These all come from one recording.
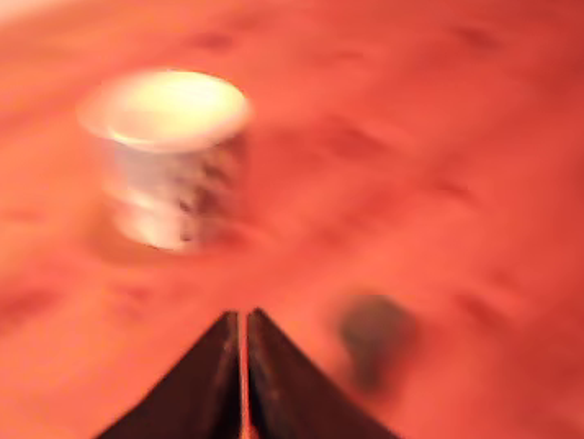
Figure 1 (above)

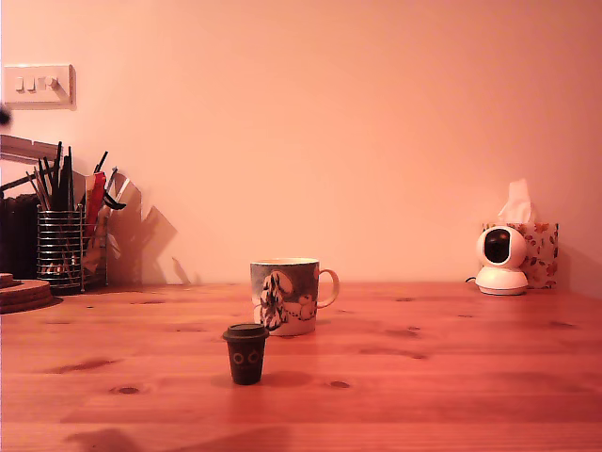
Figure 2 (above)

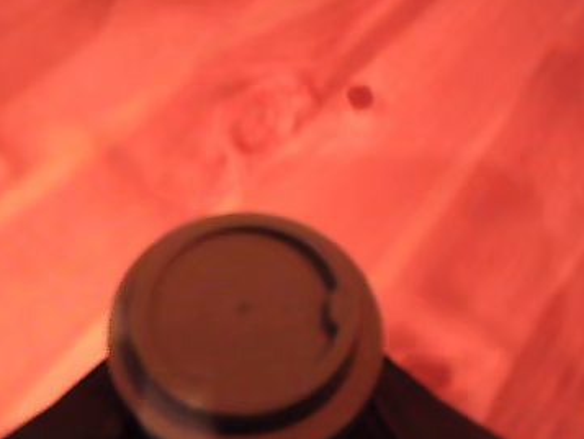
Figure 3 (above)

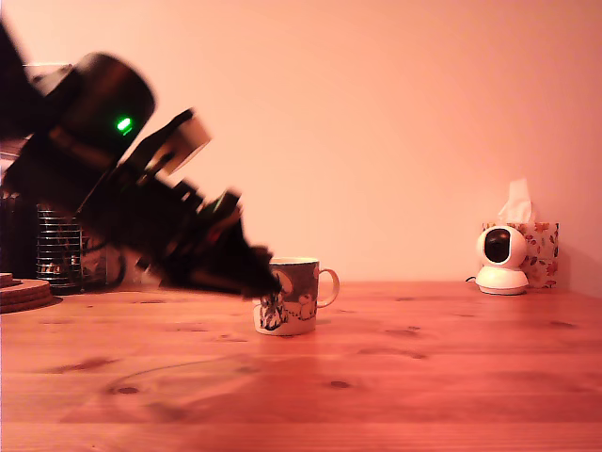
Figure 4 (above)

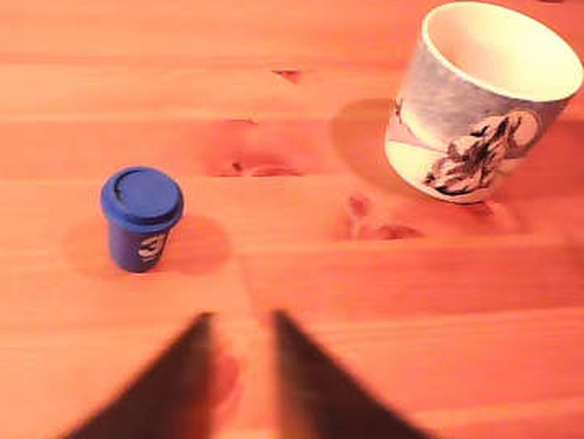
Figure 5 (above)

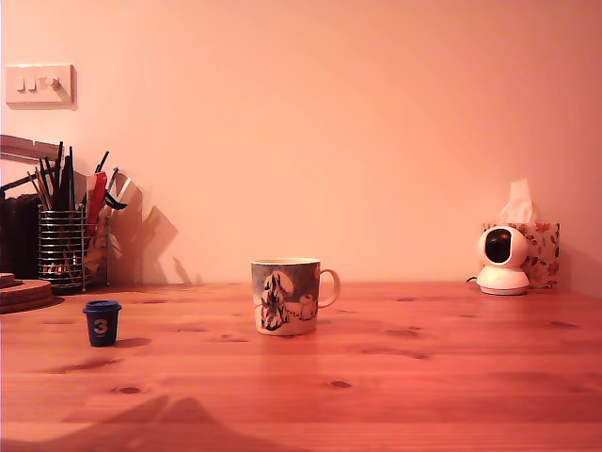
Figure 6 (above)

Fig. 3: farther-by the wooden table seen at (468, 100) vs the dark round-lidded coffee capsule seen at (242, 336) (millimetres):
193
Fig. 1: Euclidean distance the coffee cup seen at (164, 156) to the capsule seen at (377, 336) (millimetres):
149
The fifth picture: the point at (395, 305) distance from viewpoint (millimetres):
365
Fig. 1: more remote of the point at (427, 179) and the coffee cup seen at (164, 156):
point at (427, 179)
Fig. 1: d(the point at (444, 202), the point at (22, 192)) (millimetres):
278
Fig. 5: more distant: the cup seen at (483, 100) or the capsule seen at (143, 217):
cup
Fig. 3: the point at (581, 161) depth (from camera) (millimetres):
279
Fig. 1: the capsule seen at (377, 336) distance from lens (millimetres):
334
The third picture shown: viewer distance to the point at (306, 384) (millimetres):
85
